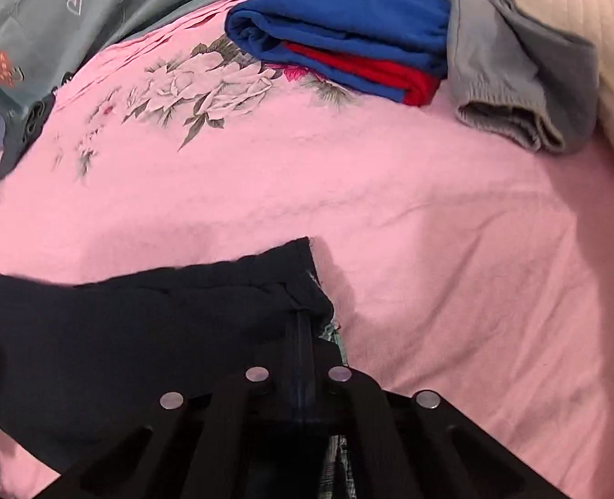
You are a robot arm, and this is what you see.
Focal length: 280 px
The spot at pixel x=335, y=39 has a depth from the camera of 18 centimeters.
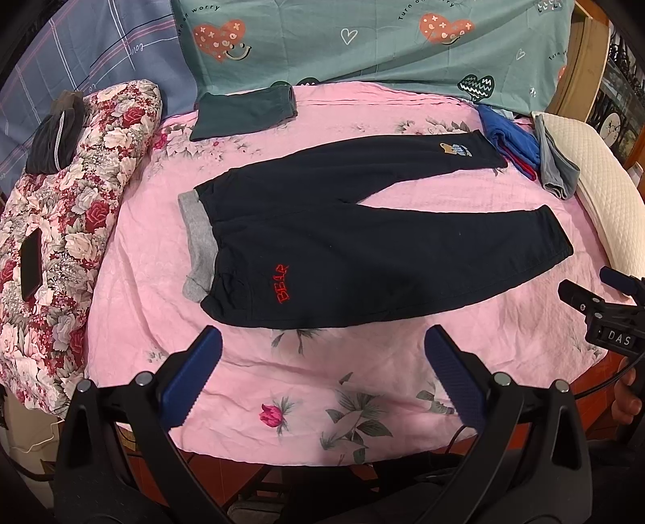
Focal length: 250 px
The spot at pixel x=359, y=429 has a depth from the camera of 21 centimeters.
